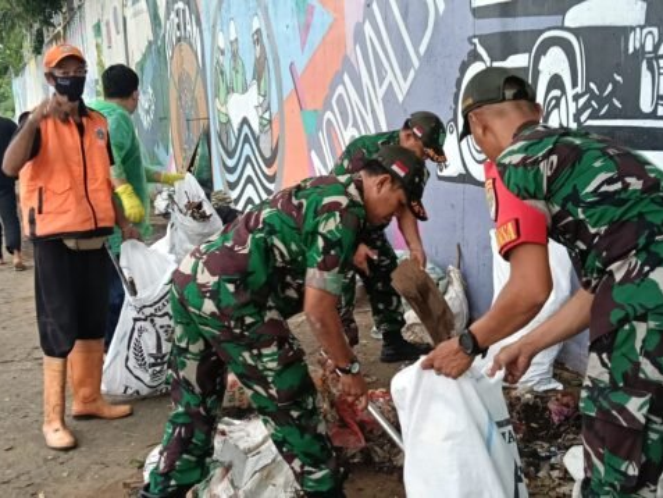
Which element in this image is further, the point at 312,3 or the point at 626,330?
the point at 312,3

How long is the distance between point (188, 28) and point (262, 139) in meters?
3.18

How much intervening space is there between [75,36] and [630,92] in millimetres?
19356

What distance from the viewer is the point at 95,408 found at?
4261 mm

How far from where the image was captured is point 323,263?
8.11ft

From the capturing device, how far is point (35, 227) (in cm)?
380

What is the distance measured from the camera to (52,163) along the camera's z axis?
3.80 meters

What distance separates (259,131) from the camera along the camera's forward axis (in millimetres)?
8695

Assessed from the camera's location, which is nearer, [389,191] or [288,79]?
[389,191]

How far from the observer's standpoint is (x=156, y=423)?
166 inches

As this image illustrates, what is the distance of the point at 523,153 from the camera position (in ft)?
6.80

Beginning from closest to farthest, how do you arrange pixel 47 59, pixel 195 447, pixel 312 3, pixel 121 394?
pixel 195 447 → pixel 47 59 → pixel 121 394 → pixel 312 3

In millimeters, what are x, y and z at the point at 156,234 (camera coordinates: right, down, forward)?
(-2244, -187, 10055)

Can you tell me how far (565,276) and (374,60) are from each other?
2.64m

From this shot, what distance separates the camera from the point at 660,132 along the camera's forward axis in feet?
11.9

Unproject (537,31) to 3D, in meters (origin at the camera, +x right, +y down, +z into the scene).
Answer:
(1.15, -1.21, 4.34)

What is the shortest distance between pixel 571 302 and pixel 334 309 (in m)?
0.74

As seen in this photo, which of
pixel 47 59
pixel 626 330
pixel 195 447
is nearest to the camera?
pixel 626 330

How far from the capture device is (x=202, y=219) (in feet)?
19.9

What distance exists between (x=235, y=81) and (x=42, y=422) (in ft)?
19.0

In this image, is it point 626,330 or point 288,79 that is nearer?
point 626,330

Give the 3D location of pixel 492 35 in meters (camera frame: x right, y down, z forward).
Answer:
(0.97, -1.29, 4.69)

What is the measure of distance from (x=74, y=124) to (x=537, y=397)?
8.82 ft
